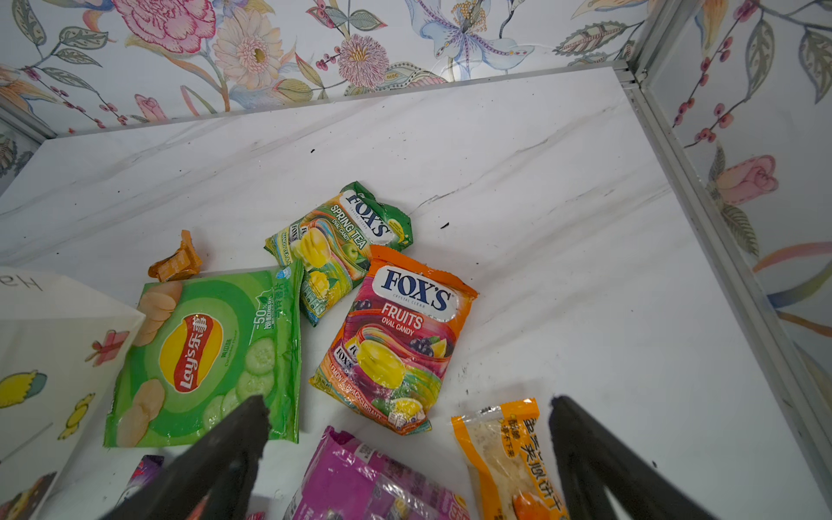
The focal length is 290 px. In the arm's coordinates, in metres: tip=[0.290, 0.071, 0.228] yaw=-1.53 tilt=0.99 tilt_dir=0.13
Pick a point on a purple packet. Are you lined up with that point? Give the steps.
Purple packet: at (356, 484)
Where the gripper would land if lowered straight down: (439, 425)
Offset right in the image ≈ -0.059 m
Offset up in the image ≈ -0.036 m
Image right, in the arm's axes = (cos(yaw), sin(yaw)) = (cos(-1.53), sin(-1.53)) = (0.041, -0.999)
Image up, in the arm's axes = (-sin(yaw), cos(yaw)) = (0.999, 0.041)
Move = offset right · image right + offset up · image up = -0.059 · (0.041, -0.999) + (-0.036) · (0.999, 0.041) = (-0.038, 0.057) m
Goal = tip + move = (0.290, 0.071) + (-0.038, 0.057) = (0.252, 0.128) m
Length of the move = √((-0.038)² + 0.057²) = 0.069 m
Lined up (within 0.02 m)? 0.069 ≥ 0.02, so no
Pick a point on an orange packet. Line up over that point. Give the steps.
Orange packet: at (495, 434)
Where the gripper would land if lowered straight down: (439, 425)
Offset right in the image ≈ 0.049 m
Offset up in the image ≈ -0.006 m
Image right, in the arm's axes = (cos(yaw), sin(yaw)) = (cos(-1.53), sin(-1.53)) = (0.041, -0.999)
Image up, in the arm's axes = (-sin(yaw), cos(yaw)) = (0.999, 0.041)
Move = offset right · image right + offset up · image up = 0.049 · (0.041, -0.999) + (-0.006) · (0.999, 0.041) = (-0.004, -0.049) m
Goal = tip + move = (0.290, 0.071) + (-0.004, -0.049) = (0.286, 0.022) m
Length of the move = √((-0.004)² + (-0.049)²) = 0.049 m
Lined up before the move (within 0.02 m)? 0.049 ≥ 0.02, so no
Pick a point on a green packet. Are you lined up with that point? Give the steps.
Green packet: at (215, 351)
Where the gripper would land if lowered straight down: (439, 425)
Offset right in the image ≈ -0.242 m
Offset up in the image ≈ 0.065 m
Image right, in the arm's axes = (cos(yaw), sin(yaw)) = (cos(-1.53), sin(-1.53)) = (0.041, -0.999)
Image up, in the arm's axes = (-sin(yaw), cos(yaw)) = (0.999, 0.041)
Move = offset right · image right + offset up · image up = -0.242 · (0.041, -0.999) + 0.065 · (0.999, 0.041) = (0.055, 0.244) m
Goal = tip + move = (0.290, 0.071) + (0.055, 0.244) = (0.345, 0.315) m
Length of the move = √(0.055² + 0.244²) = 0.250 m
Lined up (within 0.02 m)? 0.250 ≥ 0.02, so no
